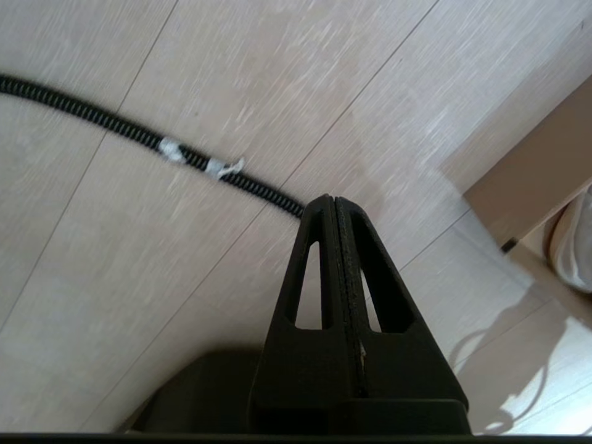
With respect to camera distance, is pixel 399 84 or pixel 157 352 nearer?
pixel 399 84

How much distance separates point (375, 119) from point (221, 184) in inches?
7.87

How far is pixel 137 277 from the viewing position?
0.578 metres

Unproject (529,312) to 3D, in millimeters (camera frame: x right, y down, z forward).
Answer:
(326, 126, 560)

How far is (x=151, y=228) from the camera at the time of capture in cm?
53.9

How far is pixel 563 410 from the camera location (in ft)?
2.079

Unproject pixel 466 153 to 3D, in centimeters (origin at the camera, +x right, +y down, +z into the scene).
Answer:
(19.7, -8.0, 46.7)

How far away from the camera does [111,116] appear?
464 mm

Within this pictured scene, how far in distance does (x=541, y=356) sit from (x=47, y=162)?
0.737 m

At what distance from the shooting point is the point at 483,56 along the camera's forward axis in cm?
41.8

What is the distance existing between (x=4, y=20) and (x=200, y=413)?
489 mm

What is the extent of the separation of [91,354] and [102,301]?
121 millimetres

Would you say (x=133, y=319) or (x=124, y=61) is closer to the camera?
(x=124, y=61)

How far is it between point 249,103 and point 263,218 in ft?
0.475

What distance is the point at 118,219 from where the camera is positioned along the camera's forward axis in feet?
1.761

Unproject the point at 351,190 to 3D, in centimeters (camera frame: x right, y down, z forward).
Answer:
(6.7, -4.0, 49.7)

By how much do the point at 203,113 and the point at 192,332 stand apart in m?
0.336

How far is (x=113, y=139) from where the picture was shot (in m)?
0.486

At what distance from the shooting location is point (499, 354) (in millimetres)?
598

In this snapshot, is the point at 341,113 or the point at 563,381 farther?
the point at 563,381

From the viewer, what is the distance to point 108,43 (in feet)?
1.438
